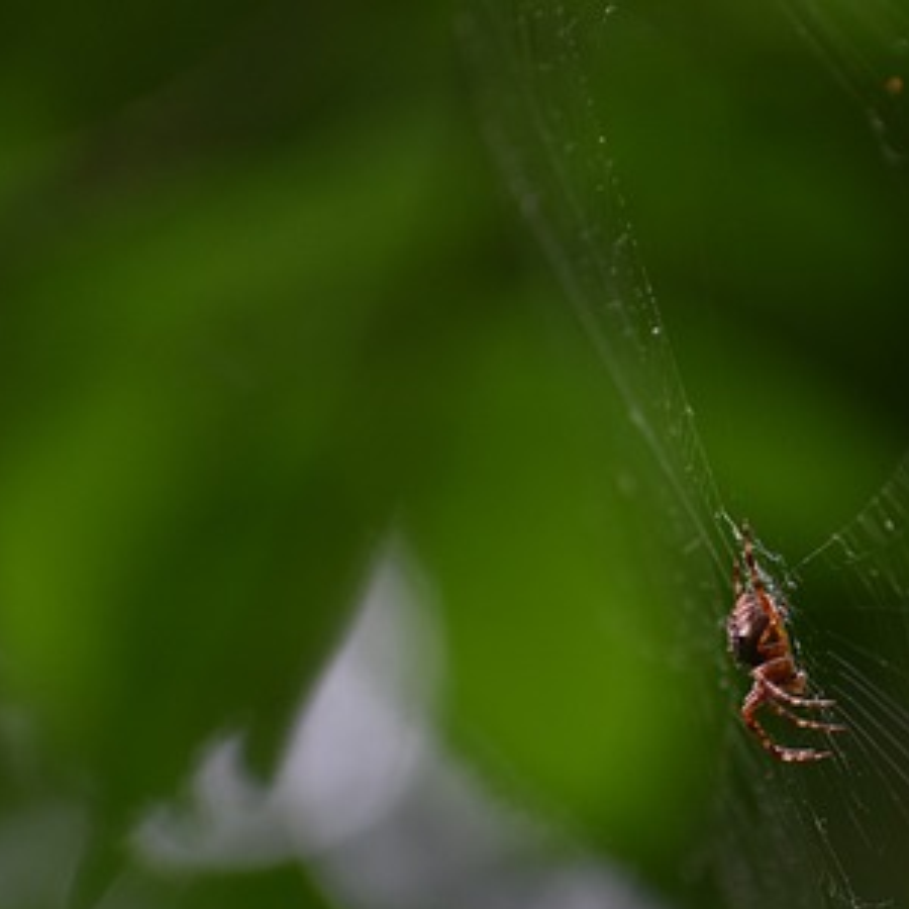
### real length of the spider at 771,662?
0.019 m

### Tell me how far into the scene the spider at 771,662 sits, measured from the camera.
0.291 m

